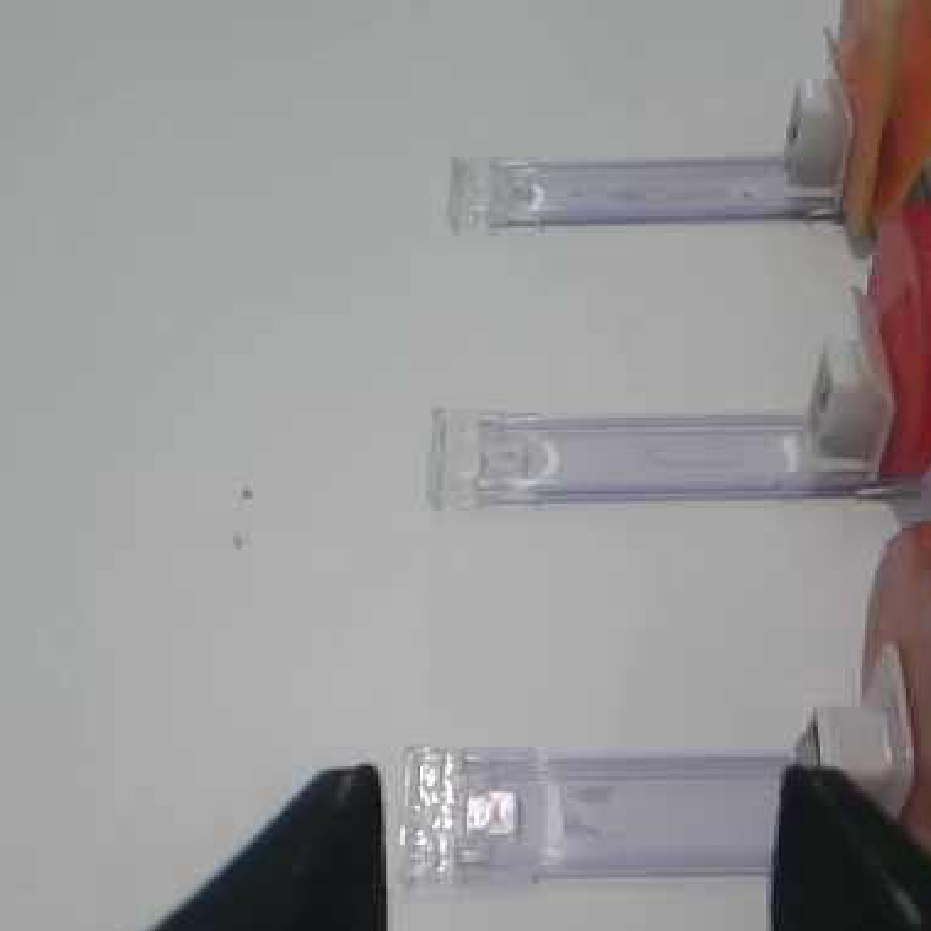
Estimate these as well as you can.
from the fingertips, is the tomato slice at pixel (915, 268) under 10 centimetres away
No.
